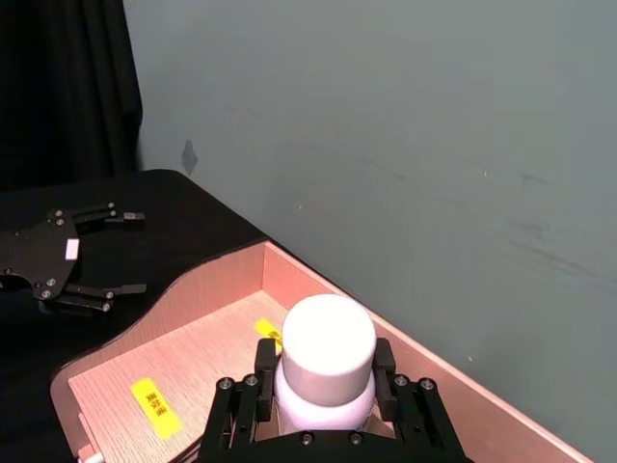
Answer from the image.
Looking through the camera, the cap @ (328,341) is about 13.1 centimeters away.
The range from the camera to pixel (182,319) is 31.4 centimeters.
From where the picture was taken, pixel (493,148) is about 33.4 centimeters away.
From pixel (398,388) to the cap @ (328,341) it is 3.3 centimeters.
Checking pixel (131,130) against pixel (32,20), the one with less depth is pixel (32,20).
